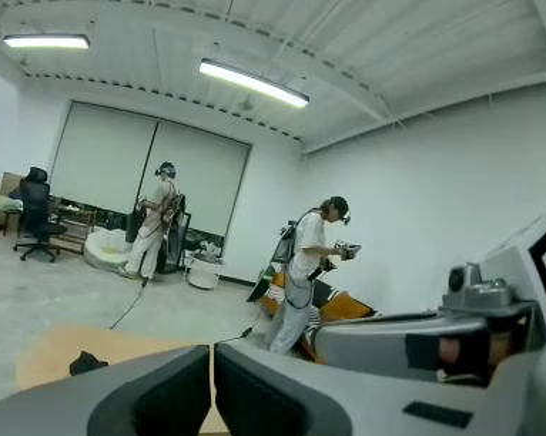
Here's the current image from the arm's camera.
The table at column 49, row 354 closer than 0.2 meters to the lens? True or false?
false
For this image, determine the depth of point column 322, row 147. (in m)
3.78
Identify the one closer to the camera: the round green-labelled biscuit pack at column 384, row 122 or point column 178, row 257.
not visible
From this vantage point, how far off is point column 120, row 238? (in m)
2.66
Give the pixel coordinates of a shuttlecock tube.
not in the image
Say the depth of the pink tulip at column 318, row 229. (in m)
pink tulip not found
